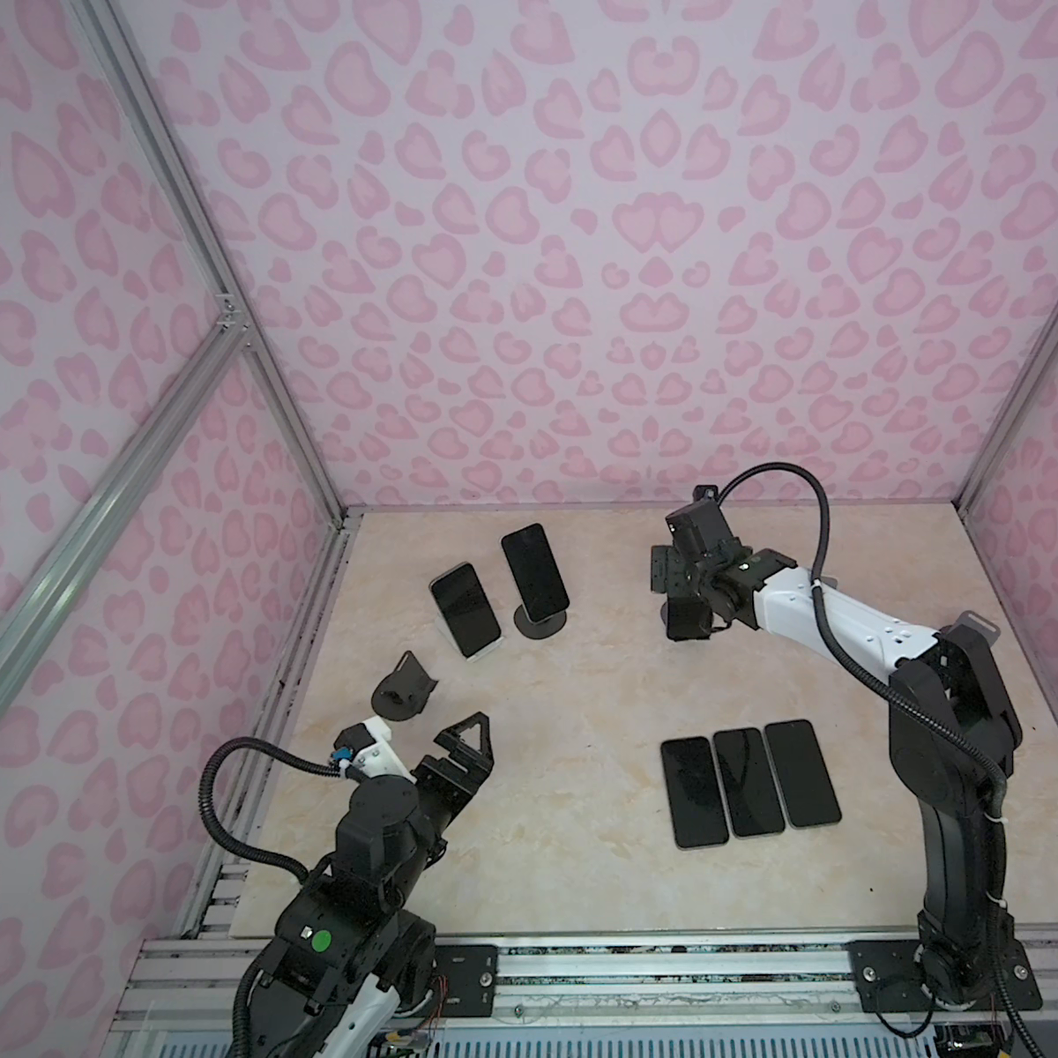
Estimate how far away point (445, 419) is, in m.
1.113
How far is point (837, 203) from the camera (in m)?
0.876
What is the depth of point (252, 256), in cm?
90.2
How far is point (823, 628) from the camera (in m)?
0.578
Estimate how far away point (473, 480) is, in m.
1.215
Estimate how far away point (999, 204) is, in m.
0.868
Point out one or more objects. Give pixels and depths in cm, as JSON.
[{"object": "silver smartphone on round stand", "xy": [536, 575], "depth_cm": 98.7}, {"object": "dark round front phone stand", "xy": [403, 695], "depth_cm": 92.2}, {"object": "dark round stand", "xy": [536, 629], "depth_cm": 105.0}]
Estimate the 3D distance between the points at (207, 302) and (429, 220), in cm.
32.3
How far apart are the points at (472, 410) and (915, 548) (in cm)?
81.8
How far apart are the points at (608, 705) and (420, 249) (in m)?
0.694
